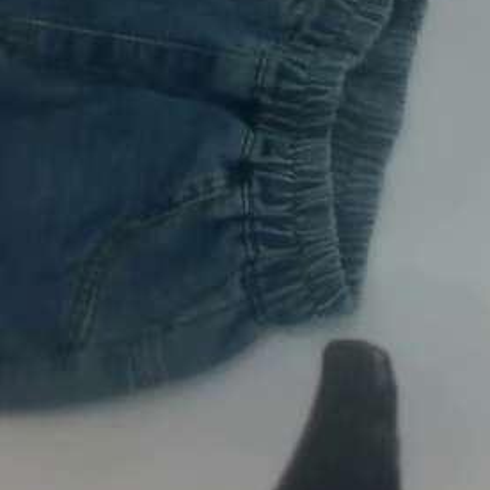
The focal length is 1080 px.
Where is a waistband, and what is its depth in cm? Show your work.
Pixel: (300, 169)
Opposite edges: (256, 127), (388, 156)
Size in the image = √((388 - 256)² + (156 - 127)²) = 135 px
True size ≈ 6.5 cm
Distance from the camera = focal length × true size / size in the image = 1080 × 6.5 / 135 = 52.0 cm
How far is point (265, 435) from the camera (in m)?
0.433
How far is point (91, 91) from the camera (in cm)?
52.9
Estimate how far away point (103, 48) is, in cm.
54.2
